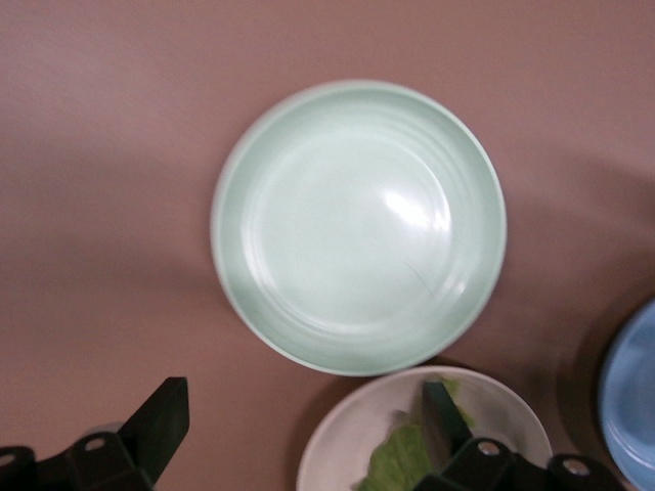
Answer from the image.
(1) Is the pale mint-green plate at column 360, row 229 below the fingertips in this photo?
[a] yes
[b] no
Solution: b
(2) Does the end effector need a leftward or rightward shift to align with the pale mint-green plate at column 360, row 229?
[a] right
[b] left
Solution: a
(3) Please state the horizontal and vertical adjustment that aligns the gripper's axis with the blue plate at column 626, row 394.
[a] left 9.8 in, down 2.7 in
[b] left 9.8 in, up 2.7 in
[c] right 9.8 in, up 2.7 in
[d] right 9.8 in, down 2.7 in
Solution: d
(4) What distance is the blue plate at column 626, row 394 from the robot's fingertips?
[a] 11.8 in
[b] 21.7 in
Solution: a
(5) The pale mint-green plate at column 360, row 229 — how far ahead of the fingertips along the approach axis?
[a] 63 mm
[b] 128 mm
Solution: b
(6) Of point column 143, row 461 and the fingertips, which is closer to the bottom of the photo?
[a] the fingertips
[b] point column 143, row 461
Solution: b
